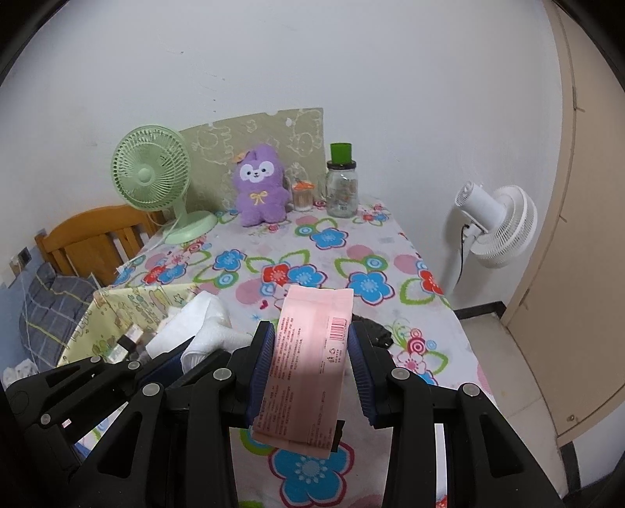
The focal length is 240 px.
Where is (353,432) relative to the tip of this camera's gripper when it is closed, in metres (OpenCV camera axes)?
(0.044, 0.138, 0.080)

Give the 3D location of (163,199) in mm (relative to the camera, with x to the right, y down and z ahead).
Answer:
(-350, -161, 479)

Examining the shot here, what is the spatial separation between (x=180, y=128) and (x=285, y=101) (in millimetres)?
322

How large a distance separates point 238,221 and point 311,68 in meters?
0.48

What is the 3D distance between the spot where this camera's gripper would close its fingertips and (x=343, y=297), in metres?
0.03

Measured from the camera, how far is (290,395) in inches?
4.08

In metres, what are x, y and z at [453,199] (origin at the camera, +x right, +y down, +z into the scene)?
(0.506, -0.240, 0.722)

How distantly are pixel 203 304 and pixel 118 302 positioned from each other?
0.792ft

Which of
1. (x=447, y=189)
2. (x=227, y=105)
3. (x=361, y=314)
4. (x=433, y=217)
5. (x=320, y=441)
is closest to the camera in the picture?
(x=320, y=441)

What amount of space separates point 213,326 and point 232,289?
290 millimetres

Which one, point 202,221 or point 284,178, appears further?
point 284,178

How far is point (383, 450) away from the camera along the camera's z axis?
0.615ft

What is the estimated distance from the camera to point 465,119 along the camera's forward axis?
549 millimetres

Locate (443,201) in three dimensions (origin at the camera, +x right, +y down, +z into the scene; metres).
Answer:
(0.462, -0.232, 0.726)

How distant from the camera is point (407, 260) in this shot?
0.44 m

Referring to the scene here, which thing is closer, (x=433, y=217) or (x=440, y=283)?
(x=433, y=217)

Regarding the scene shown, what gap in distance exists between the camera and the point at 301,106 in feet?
1.82

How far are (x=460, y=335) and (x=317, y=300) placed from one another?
0.906 ft

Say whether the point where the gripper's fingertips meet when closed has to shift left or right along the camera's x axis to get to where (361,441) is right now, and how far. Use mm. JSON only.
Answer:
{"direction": "right", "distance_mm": 52}

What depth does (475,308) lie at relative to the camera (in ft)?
3.65

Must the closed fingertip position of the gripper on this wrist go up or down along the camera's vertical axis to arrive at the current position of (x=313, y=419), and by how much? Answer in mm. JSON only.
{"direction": "down", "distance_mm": 34}

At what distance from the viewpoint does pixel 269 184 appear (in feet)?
1.89

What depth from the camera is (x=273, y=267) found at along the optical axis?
456 mm

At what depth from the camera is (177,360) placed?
0.11 meters

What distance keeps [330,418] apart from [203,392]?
6.1 cm

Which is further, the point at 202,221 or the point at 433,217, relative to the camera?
the point at 433,217

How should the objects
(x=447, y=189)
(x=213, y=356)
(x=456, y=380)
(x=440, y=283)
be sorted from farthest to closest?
(x=440, y=283) > (x=447, y=189) > (x=456, y=380) > (x=213, y=356)
